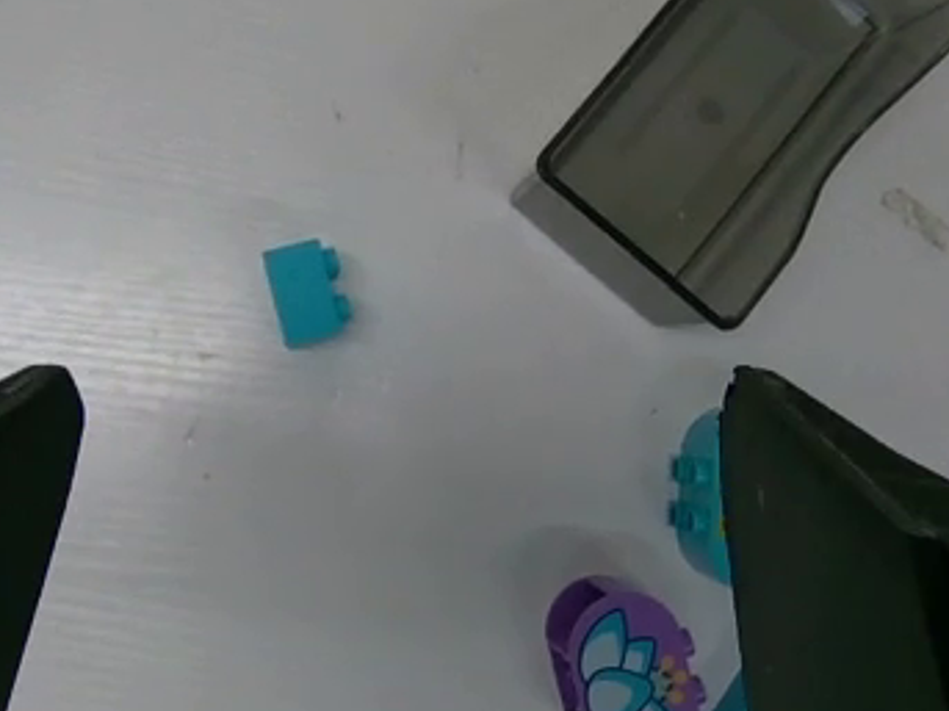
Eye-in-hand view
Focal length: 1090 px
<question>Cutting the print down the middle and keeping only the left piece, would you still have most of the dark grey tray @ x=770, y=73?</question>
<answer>No</answer>
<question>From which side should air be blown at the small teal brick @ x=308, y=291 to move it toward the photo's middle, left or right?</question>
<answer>Left</answer>
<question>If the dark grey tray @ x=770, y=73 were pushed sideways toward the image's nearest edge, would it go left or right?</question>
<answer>Right</answer>
